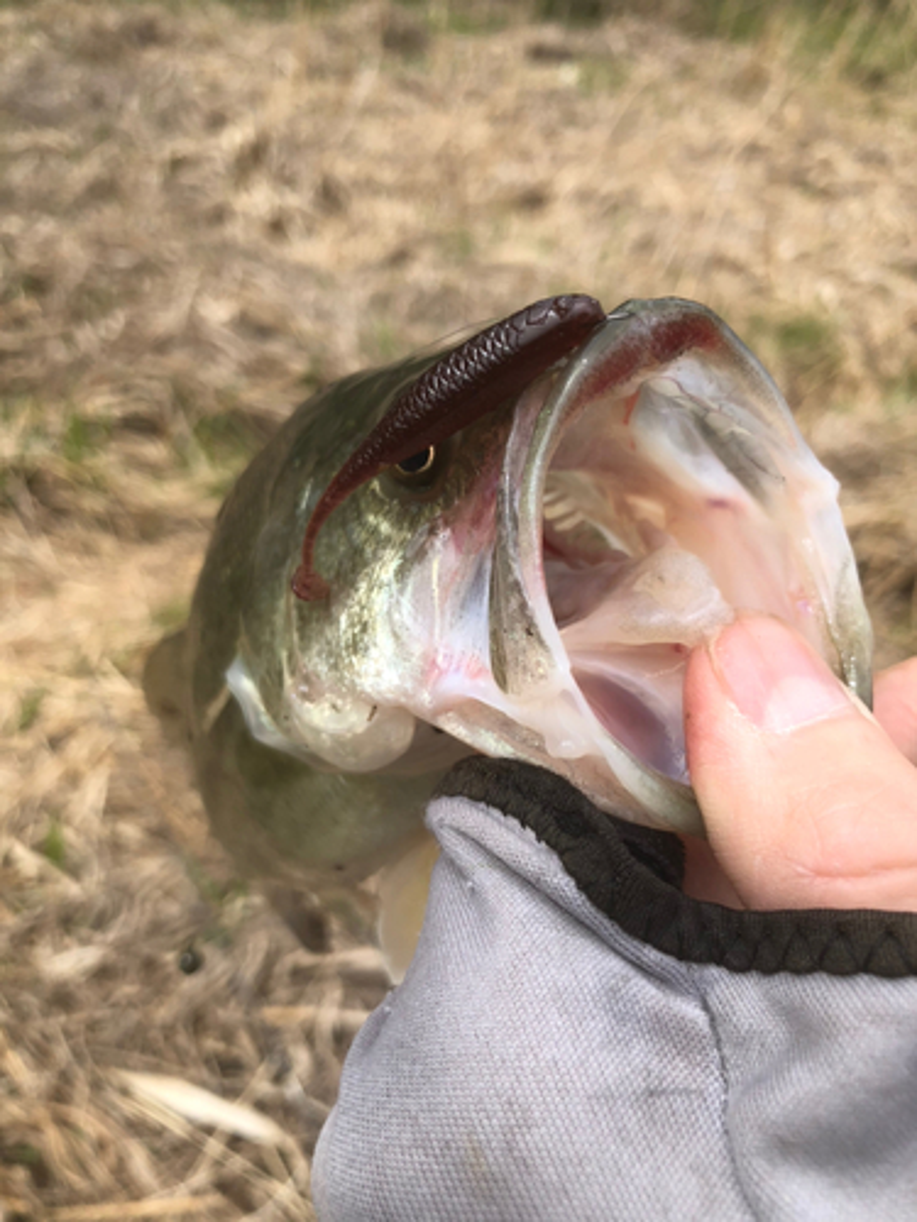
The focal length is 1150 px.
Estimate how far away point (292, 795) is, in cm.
30.2
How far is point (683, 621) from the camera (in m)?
0.225
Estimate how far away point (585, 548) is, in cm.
27.6
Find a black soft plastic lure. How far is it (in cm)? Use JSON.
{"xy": [453, 402], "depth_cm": 20.5}
